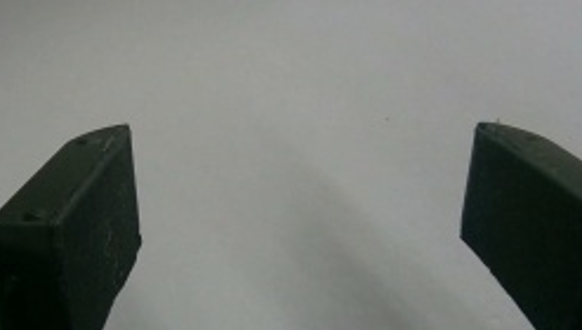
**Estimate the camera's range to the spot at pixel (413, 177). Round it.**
0.17 m

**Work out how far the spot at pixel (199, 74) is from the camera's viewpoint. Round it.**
0.20 m

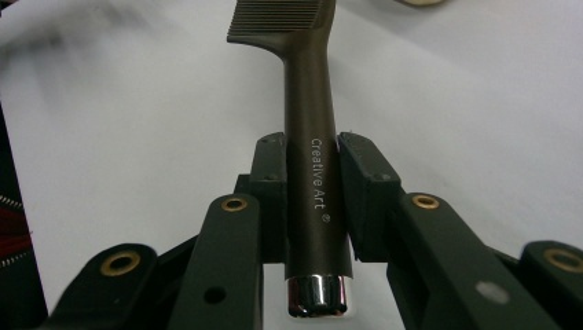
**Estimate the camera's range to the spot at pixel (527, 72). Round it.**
0.18 m

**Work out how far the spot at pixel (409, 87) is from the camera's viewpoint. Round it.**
0.19 m

